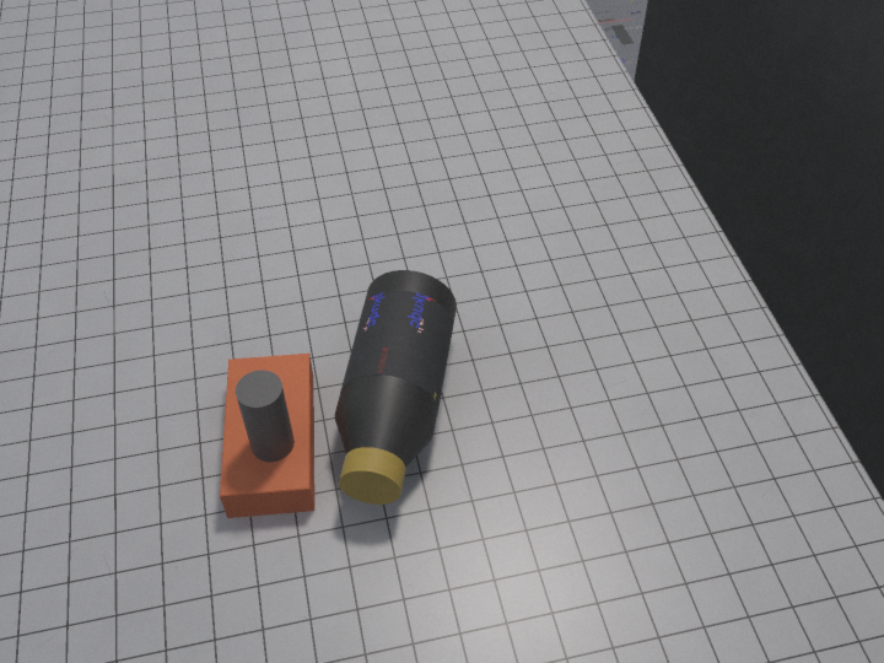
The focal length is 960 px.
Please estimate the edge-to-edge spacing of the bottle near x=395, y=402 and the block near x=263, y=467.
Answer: ~13 mm.
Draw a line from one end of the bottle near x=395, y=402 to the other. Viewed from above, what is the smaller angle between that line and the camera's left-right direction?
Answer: ~82 degrees.
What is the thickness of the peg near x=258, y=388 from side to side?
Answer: ~22 mm.
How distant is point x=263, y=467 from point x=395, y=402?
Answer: ~73 mm.
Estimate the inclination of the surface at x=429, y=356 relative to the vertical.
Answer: ~44 degrees.
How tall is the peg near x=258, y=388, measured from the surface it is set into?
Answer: ~46 mm.
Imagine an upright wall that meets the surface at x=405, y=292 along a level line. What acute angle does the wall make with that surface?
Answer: ~89 degrees.
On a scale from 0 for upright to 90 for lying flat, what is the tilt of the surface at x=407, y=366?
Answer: ~69 degrees.
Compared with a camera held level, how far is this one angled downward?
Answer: ~50 degrees.
